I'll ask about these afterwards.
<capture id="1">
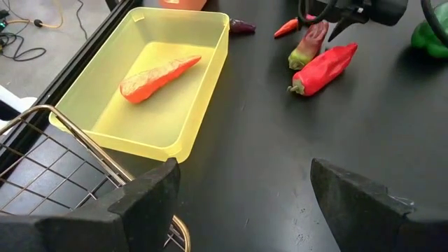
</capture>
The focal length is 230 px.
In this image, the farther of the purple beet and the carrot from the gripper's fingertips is the purple beet.
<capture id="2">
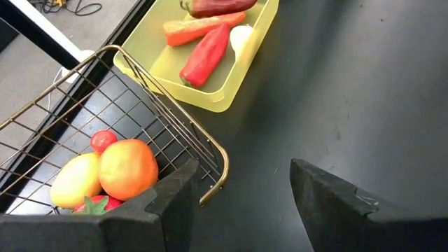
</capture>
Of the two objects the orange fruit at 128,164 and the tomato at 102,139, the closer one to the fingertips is the orange fruit.
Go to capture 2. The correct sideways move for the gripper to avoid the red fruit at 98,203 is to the right.
